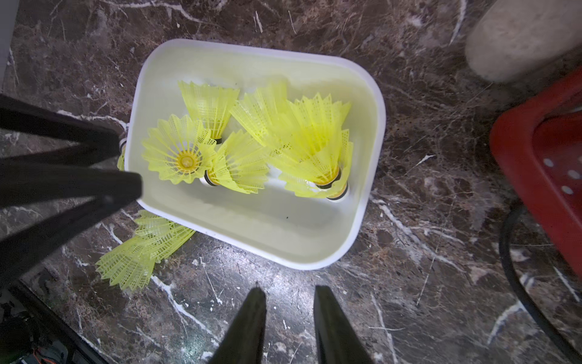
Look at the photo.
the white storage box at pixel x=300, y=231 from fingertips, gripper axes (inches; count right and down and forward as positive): 0.4, 2.5, 4.7
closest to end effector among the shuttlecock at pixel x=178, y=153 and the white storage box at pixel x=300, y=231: white storage box
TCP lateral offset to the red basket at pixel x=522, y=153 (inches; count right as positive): 6.9
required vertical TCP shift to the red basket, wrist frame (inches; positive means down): -1.4
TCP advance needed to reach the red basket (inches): 3.4
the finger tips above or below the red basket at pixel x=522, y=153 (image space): below
